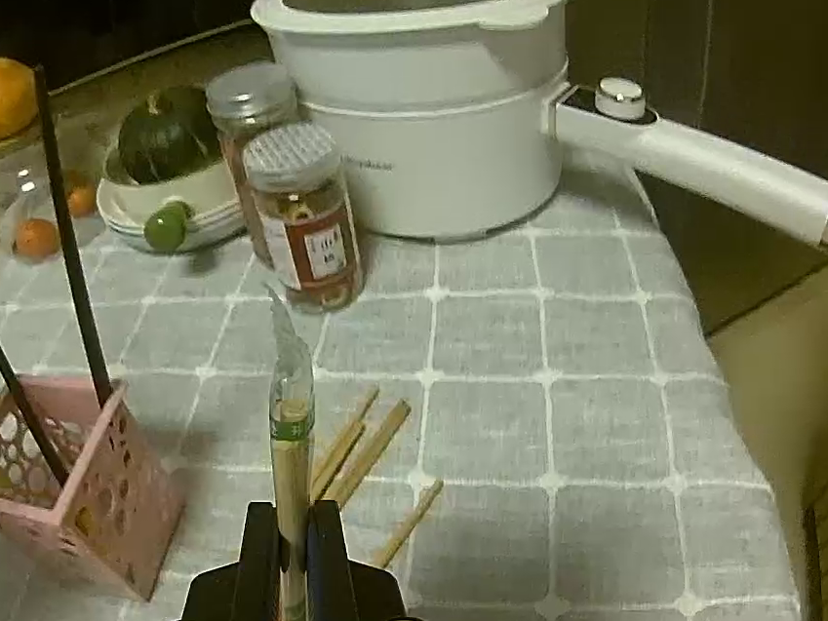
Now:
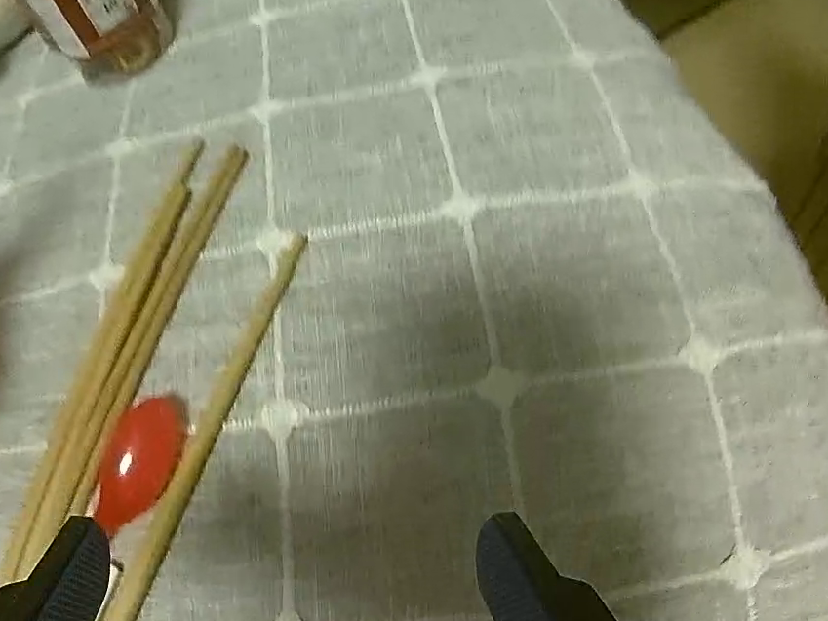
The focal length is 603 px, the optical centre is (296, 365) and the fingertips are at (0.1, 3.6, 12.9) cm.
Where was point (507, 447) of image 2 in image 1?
out of view
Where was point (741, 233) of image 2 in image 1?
[740, 521]
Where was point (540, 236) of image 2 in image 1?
[599, 510]
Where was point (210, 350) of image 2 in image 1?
[362, 545]
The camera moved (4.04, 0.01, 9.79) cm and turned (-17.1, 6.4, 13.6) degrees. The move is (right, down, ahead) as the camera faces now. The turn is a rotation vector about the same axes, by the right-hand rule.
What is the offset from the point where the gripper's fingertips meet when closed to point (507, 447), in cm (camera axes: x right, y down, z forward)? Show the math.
In image 1: out of view, so can't triangulate
Estimated depth ≈ 17.4 cm
Right of the camera ≈ 6.4 cm
Down from the camera ≈ 2.5 cm
From the fingertips = (right, down, depth) − fingertips = (6.4, 2.5, 17.4) − (0.1, 3.6, 12.9) = (6.3, -1.1, 4.5) cm
Between the fingers? no
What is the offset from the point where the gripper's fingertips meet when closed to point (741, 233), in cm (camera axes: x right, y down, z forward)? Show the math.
In image 1: (740, 521)
Lens distortion: too large to triangulate
Estimated depth ≈ 17.6 cm
Right of the camera ≈ 16.7 cm
Down from the camera ≈ -5.0 cm
From the fingertips = (right, down, depth) − fingertips = (16.7, -5.0, 17.6) − (0.1, 3.6, 12.9) = (16.6, -8.6, 4.7) cm
Between the fingers? no
